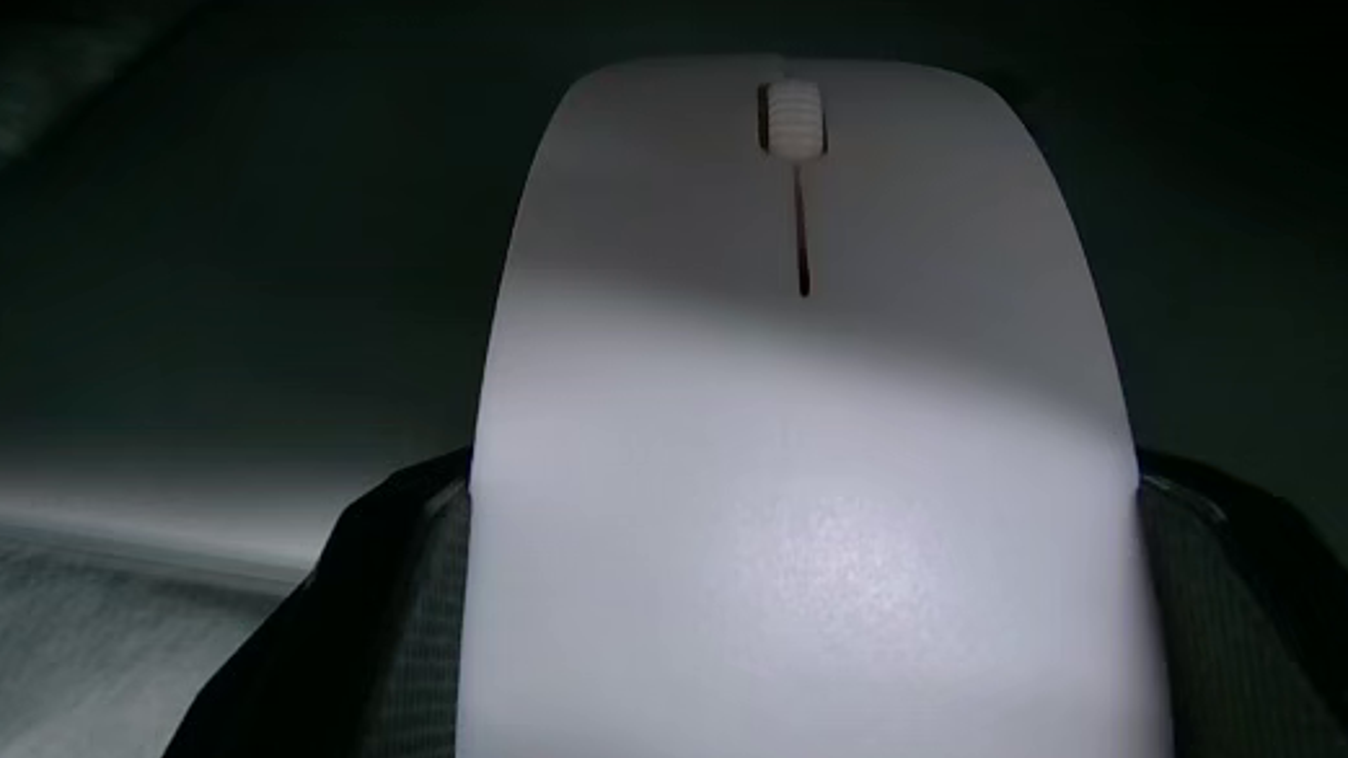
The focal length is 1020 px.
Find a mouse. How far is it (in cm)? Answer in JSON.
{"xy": [816, 720], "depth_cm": 7.0}
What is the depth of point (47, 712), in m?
0.104
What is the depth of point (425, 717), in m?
0.065
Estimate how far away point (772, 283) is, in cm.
8.4
